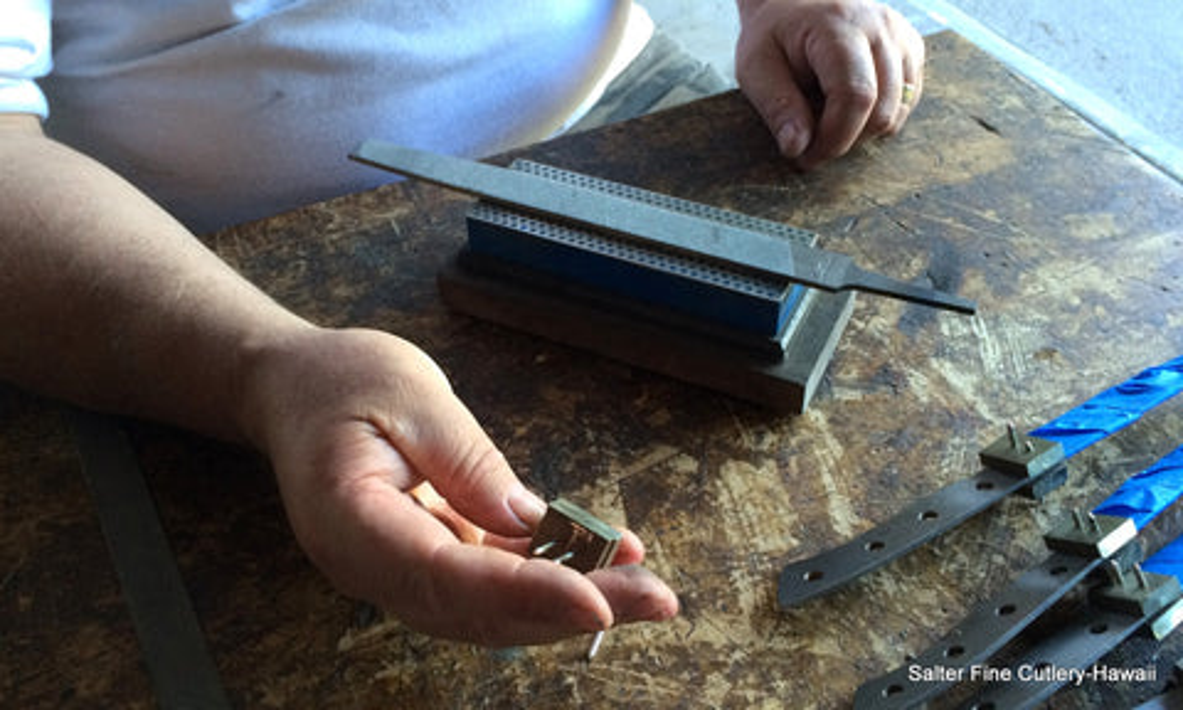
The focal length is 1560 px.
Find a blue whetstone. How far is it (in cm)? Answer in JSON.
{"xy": [642, 260], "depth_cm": 70.1}
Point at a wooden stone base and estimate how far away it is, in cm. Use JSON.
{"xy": [664, 338], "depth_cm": 70.7}
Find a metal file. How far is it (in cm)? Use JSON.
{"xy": [651, 225], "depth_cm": 70.9}
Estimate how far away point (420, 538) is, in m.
0.57
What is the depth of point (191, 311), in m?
0.69
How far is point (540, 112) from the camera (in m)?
0.94
